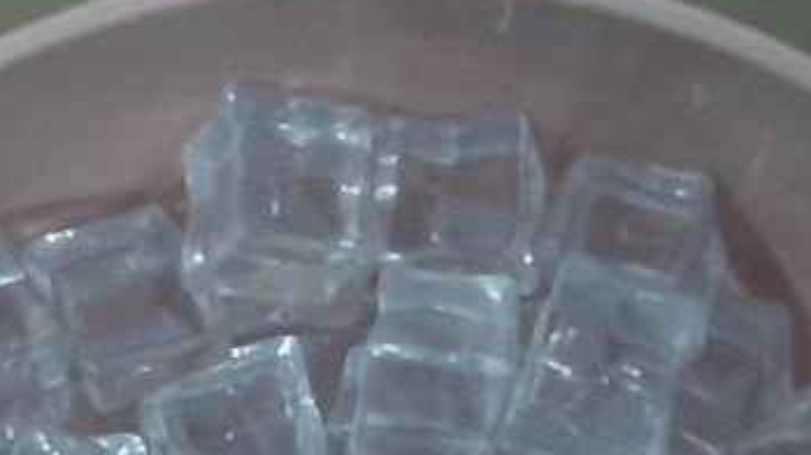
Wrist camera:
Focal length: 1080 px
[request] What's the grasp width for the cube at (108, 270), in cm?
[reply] ~1.7 cm
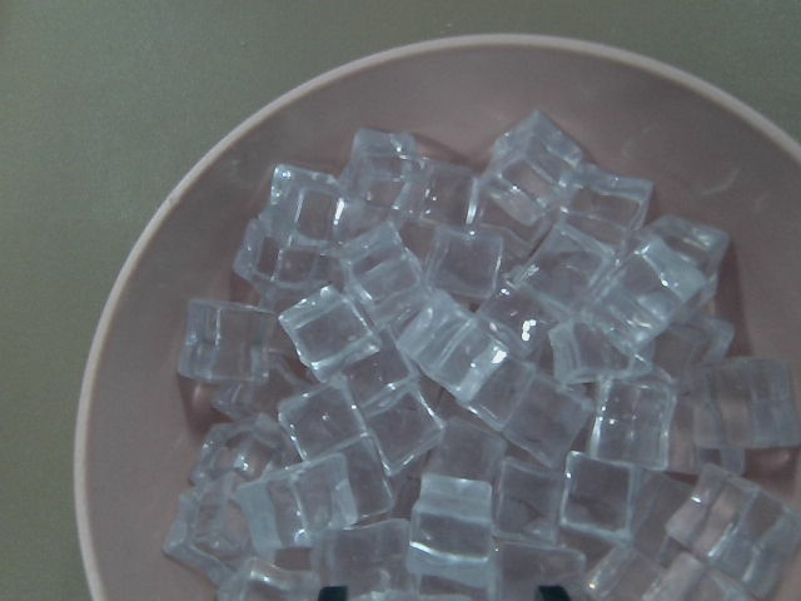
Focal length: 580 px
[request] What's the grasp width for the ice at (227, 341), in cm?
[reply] ~2.5 cm
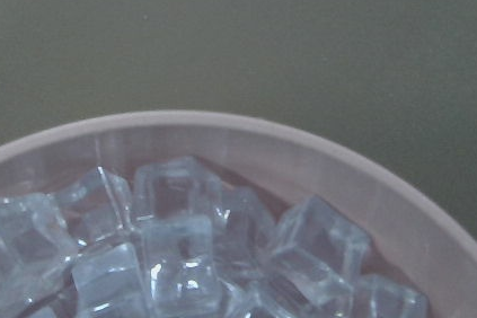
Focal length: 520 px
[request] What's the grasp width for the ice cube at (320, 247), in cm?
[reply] ~2.8 cm
